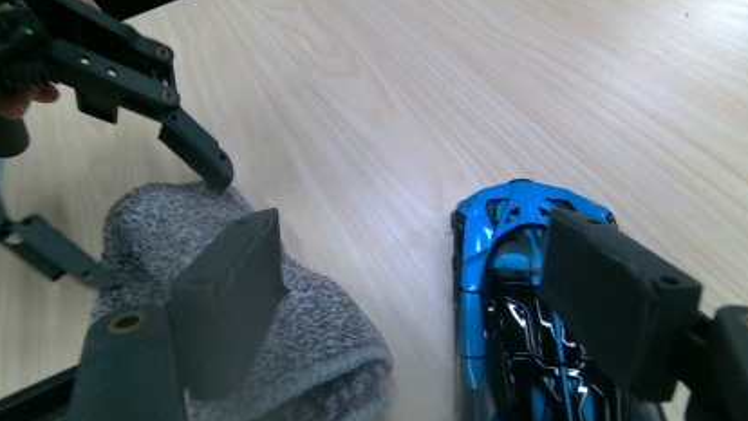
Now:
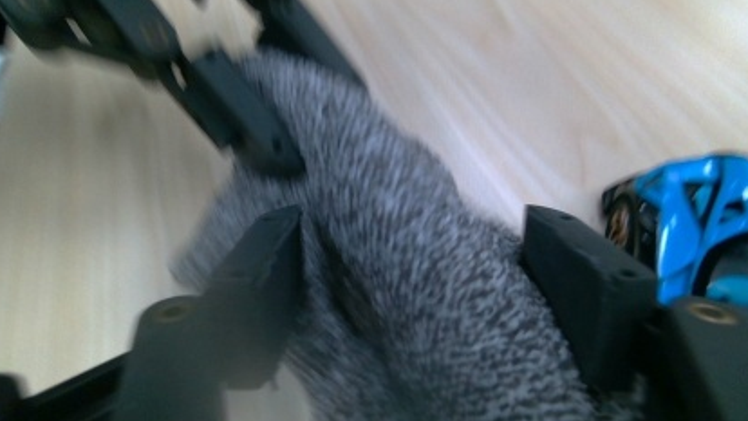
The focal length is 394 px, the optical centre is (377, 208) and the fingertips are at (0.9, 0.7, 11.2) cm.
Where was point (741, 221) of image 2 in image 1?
[516, 220]
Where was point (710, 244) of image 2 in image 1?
[497, 236]
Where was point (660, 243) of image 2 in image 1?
[465, 239]
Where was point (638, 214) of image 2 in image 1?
[461, 223]
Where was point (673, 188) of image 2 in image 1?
[480, 205]
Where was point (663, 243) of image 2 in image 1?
[469, 238]
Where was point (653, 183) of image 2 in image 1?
[468, 202]
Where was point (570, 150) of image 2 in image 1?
[433, 188]
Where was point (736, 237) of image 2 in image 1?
[511, 230]
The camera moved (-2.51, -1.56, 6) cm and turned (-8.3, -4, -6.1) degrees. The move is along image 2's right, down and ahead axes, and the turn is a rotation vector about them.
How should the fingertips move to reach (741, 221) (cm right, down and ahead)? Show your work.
Same point in image 1: (516, 220)
Lens distortion: small
With the camera's turn undone = (516, 220) rotated by (8.3, 4, 6.1) degrees = (549, 179)
Parallax in x = 549 - 741 = -192 px
Pixels from centre = 549 - 377 = 172 px
Depth = (focal length × move right - pixels from centre × move ahead) / parallax = (394 × (-2.51) - 172 × 6) / (-192) = (-988.94 - 1032) / (-192) = -2020.94 / (-192) = 10.5 cm
Right of the camera = (x - centre x) × depth / focal length = (741 - 377) × 10.5 / 394 = 9.7 cm
Down from the camera = (y - centre y) × depth / focal length = (221 - 208) × 10.5 / 394 = 0.3 cm
Offset = (right, down, depth) - fingertips = (9.7, 0.3, 10.5) - (0.9, 0.7, 11.2) = (8.8, -0.4, -0.7) cm
Between the fingers? no
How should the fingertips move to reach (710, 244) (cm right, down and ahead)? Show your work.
Same point in image 1: (497, 236)
Lens distortion: small
With the camera's turn undone = (497, 236) rotated by (8.3, 4, 6.1) degrees = (527, 193)
Parallax in x = 527 - 710 = -183 px
Pixels from centre = 527 - 377 = 150 px
Depth = (focal length × move right - pixels from centre × move ahead) / parallax = (394 × (-2.51) - 150 × 6) / (-183) = (-988.94 - 900) / (-183) = -1888.94 / (-183) = 10.3 cm
Right of the camera = (x - centre x) × depth / focal length = (710 - 377) × 10.3 / 394 = 8.7 cm
Down from the camera = (y - centre y) × depth / focal length = (244 - 208) × 10.3 / 394 = 0.9 cm
Offset = (right, down, depth) - fingertips = (8.7, 0.9, 10.3) - (0.9, 0.7, 11.2) = (7.8, 0.2, -0.9) cm
Between the fingers? no
